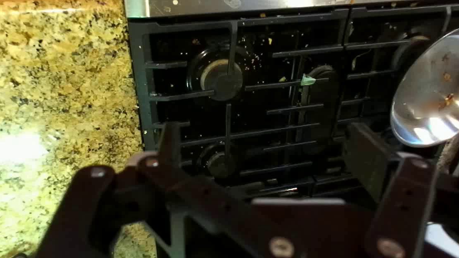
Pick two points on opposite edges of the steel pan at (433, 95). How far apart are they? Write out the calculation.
Physical span ≈ 21.8 cm
Opposite edges: (430, 46), (430, 146)
Apparent span = 146 − 46 = 100 px
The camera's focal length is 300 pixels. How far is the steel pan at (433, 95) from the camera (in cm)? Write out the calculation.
Distance from the camera = focal length × physical span / apparent span = 300 × 21.8 / 100 = 65.4 cm
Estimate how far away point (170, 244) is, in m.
0.10
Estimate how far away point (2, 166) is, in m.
0.56
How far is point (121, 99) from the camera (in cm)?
55.3
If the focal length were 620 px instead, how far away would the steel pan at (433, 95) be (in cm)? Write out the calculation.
Distance from the camera = focal length × physical span / apparent span = 620 × 21.8 / 100 = 135.2 cm
